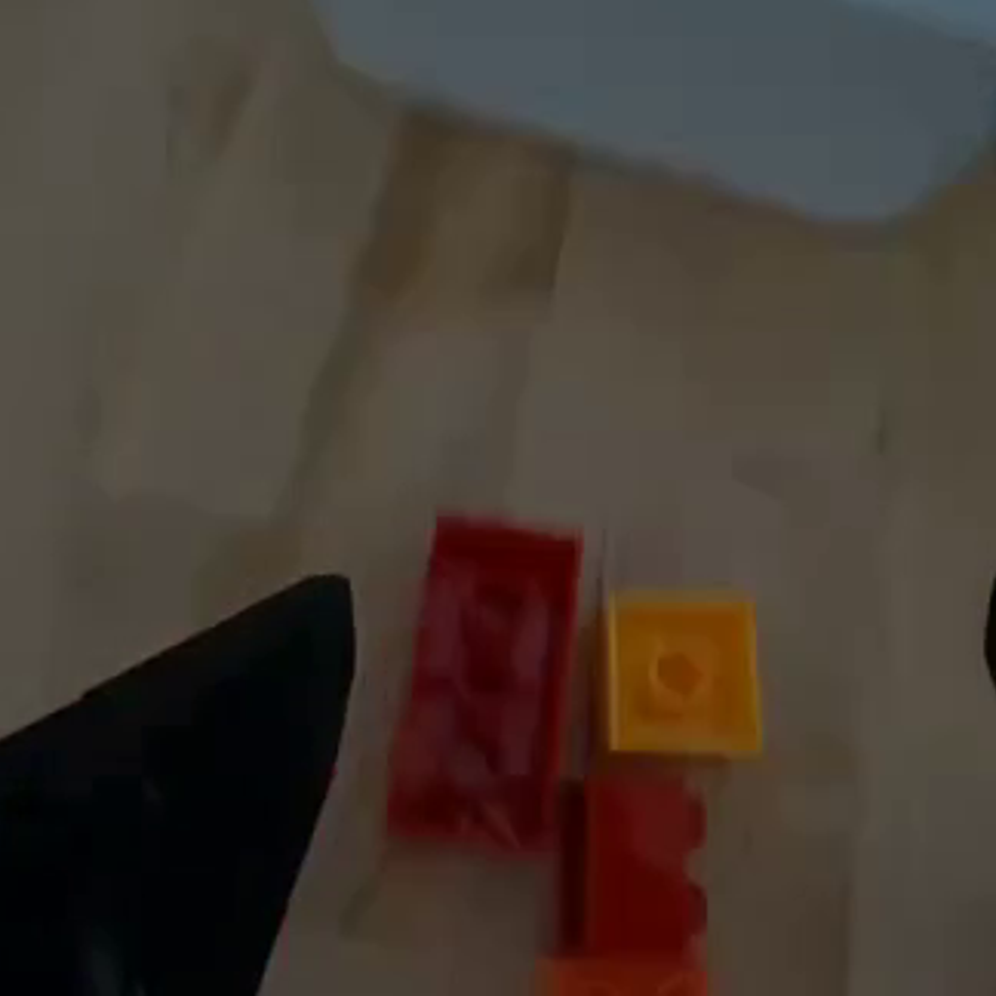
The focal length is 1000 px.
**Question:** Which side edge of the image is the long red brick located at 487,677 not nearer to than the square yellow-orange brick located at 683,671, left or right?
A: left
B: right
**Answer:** B

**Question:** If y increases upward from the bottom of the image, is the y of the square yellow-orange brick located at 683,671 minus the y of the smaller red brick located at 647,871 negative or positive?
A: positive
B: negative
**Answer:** A

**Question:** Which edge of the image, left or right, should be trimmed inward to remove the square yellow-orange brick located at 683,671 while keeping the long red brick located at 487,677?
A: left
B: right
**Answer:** B

